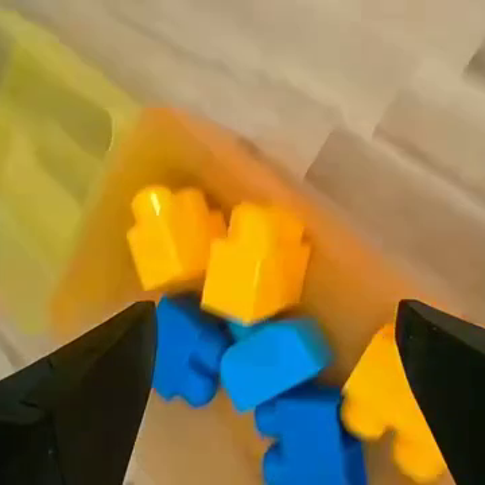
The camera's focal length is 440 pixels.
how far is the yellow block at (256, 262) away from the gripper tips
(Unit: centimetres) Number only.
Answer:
10.8
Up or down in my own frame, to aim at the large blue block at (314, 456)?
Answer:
down
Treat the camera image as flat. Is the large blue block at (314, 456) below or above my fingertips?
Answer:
below
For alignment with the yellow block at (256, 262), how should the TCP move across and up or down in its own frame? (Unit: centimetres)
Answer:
left by 0.3, down by 2.9
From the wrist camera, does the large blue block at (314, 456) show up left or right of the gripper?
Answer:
right
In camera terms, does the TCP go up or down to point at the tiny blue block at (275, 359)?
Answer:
down
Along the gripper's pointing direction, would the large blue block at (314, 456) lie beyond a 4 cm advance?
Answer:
yes
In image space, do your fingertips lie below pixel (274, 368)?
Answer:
no
